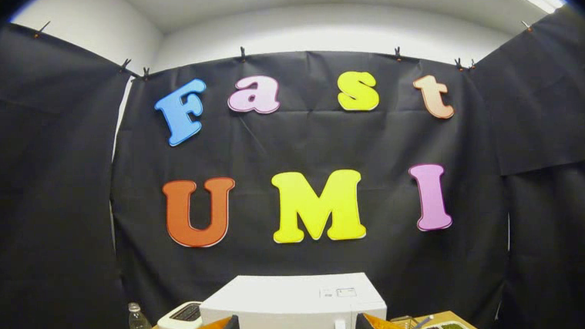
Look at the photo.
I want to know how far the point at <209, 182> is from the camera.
~91.7 cm
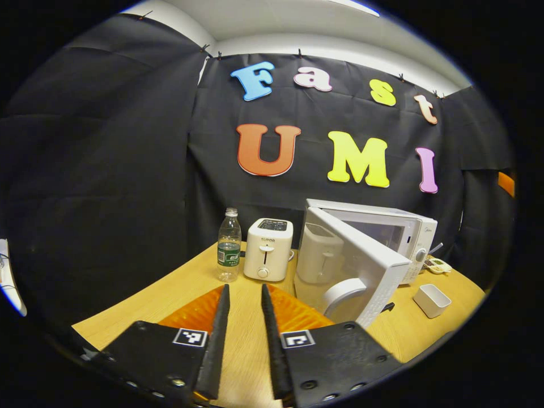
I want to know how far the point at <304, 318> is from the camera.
~8.6 cm
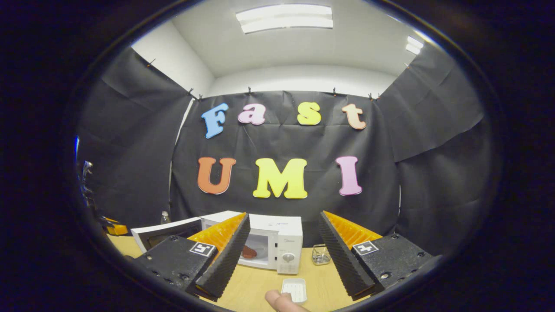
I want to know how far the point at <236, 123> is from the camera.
~105.4 cm
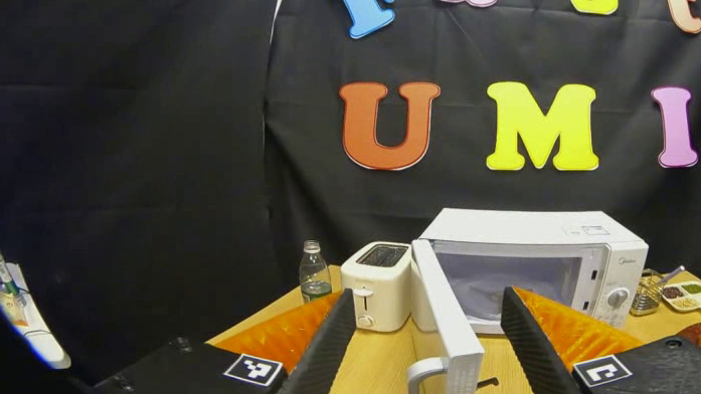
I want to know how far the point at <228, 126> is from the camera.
~89.7 cm
